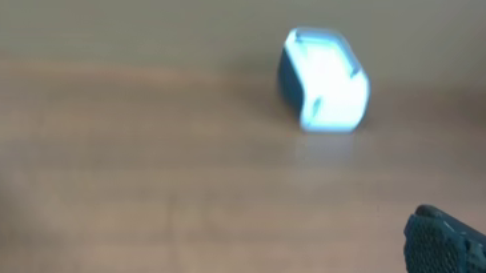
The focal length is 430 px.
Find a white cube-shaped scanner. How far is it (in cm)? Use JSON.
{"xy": [322, 83], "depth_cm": 54.1}
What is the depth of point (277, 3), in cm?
63.3
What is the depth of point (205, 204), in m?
0.403
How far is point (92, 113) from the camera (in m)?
0.509
